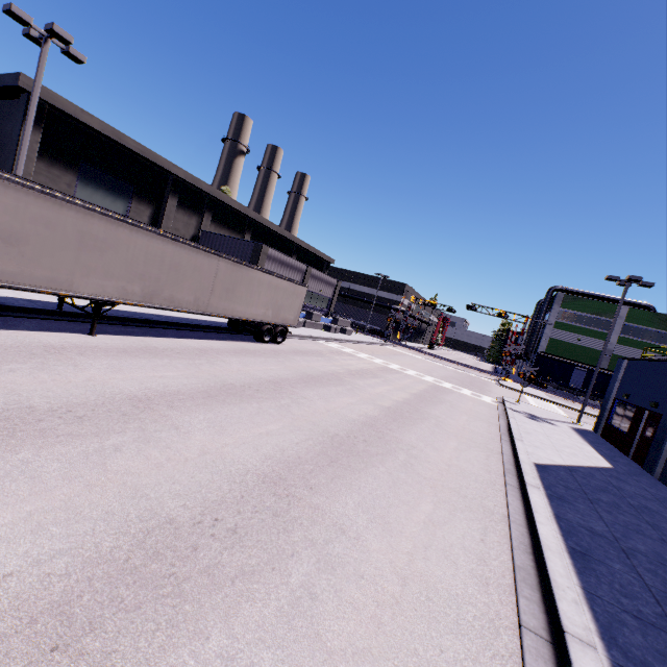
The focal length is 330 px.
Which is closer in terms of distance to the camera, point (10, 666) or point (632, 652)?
point (10, 666)

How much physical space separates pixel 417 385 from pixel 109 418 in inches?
684

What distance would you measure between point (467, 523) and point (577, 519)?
117 inches

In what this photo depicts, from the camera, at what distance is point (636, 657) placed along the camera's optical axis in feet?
12.7

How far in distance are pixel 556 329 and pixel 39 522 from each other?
6090 centimetres

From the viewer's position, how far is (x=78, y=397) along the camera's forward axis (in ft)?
21.8

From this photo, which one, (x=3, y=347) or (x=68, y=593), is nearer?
(x=68, y=593)

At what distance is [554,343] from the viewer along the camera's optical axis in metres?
51.5

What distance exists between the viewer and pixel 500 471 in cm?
958

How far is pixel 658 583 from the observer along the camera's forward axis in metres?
5.60

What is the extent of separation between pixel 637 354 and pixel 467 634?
60.0m

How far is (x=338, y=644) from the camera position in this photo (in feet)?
10.7

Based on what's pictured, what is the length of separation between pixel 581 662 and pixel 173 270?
14.0 meters

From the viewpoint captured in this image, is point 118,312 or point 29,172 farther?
point 29,172

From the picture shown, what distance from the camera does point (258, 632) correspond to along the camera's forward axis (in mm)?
3172

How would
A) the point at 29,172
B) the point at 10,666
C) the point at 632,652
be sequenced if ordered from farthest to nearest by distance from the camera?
the point at 29,172 → the point at 632,652 → the point at 10,666

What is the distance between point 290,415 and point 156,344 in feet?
21.3

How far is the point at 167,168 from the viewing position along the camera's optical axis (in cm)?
2764

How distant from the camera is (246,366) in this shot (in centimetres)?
1298

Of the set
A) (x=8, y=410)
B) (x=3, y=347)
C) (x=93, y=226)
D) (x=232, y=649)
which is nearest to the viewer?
(x=232, y=649)

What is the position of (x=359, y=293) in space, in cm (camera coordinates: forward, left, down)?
(6600, -505, -794)

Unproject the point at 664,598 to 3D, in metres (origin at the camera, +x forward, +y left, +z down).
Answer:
(5.20, -5.16, 4.14)

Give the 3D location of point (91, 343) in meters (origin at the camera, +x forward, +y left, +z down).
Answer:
(10.21, 7.42, 0.30)
